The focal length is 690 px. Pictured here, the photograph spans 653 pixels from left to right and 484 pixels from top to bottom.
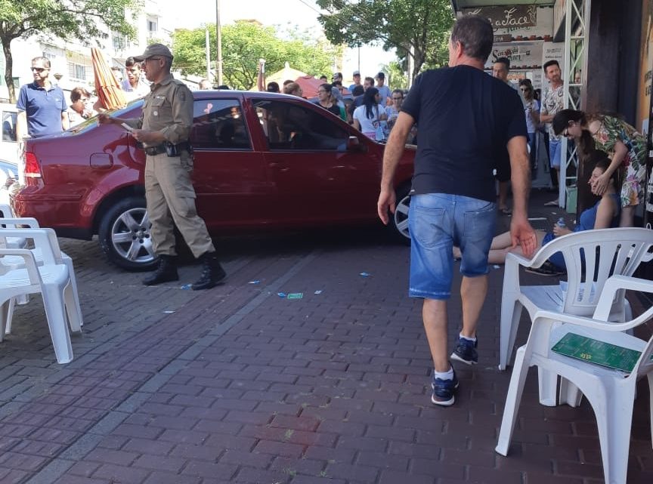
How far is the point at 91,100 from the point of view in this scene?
1325 centimetres

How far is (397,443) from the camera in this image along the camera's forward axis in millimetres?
3303

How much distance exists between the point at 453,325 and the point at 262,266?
2.63 metres

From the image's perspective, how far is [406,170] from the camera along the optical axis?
793cm

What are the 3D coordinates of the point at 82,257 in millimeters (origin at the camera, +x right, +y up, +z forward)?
(-2761, -171, 7832)

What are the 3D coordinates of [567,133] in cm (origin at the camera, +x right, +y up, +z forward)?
(196, 89, 562)

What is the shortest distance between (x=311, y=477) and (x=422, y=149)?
5.74ft

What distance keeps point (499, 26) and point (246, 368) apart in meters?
12.3

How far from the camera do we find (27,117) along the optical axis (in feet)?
31.1

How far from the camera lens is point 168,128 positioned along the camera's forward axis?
604 cm

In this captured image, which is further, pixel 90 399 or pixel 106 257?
pixel 106 257

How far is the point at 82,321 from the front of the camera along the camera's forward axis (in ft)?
17.2

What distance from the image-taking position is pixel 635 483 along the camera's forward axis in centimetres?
293

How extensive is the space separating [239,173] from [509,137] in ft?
13.2

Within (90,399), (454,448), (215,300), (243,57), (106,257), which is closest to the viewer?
(454,448)

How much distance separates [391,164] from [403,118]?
25cm

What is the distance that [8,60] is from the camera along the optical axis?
23312mm

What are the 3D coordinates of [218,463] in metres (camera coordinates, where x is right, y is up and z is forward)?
(-0.50, -1.01, 3.16)

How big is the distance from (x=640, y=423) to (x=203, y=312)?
3.35 metres

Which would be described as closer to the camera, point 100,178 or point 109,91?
point 100,178

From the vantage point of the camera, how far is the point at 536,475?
9.84 feet

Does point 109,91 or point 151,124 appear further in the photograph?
point 109,91

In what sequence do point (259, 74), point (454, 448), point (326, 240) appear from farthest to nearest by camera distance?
point (259, 74)
point (326, 240)
point (454, 448)
